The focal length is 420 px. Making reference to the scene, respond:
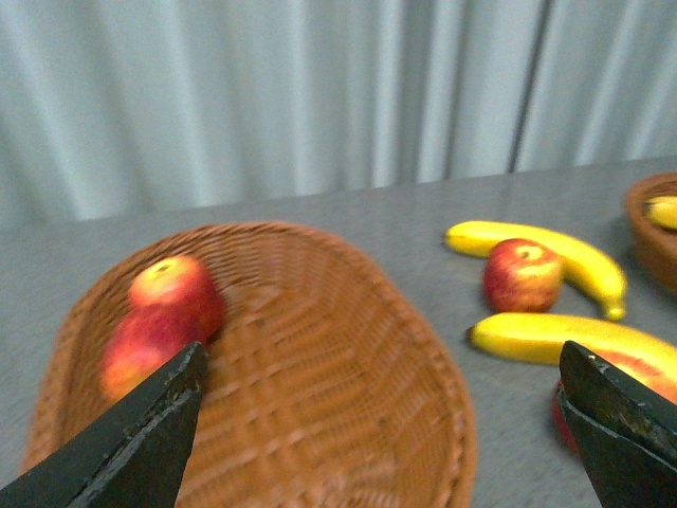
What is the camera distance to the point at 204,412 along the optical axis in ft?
0.966

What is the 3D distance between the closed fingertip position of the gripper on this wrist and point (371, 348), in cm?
22.2

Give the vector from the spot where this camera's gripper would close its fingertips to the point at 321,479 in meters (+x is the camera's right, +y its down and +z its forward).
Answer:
(-0.019, 0.111, 0.152)

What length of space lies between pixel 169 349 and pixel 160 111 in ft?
1.306

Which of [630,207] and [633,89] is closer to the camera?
[630,207]

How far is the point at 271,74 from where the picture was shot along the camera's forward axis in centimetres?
55.7

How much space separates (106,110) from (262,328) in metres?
0.377

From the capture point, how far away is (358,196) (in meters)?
0.627

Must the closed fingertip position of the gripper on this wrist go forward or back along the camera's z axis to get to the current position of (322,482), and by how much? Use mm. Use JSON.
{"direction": "forward", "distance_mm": 151}

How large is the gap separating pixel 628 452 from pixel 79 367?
29.8 centimetres

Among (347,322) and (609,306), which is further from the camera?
(609,306)

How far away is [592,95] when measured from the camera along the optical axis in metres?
0.668

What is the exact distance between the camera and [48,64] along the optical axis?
1.547ft

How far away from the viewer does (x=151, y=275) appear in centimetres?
32.1

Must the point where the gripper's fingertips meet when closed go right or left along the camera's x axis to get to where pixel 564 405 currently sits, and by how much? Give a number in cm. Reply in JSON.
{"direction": "right", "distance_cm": 4.3}

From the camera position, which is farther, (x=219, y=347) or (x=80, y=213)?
(x=80, y=213)

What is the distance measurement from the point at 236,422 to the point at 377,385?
10.1 centimetres

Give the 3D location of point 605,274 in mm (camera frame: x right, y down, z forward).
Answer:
(257, 14, 402)

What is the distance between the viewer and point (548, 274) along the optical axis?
363 millimetres

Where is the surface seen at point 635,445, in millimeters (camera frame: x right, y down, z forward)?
(54, 34, 76)

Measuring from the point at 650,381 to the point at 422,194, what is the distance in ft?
1.306

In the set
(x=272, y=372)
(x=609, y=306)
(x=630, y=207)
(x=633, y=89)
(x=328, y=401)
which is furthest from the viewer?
(x=633, y=89)

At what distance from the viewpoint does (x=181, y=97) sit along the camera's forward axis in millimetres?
522

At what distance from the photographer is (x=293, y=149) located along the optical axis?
0.603m

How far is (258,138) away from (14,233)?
338 millimetres

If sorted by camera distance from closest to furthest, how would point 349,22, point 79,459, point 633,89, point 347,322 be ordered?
point 79,459, point 347,322, point 349,22, point 633,89

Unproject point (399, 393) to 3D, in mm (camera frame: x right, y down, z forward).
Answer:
(41, 88, 281)
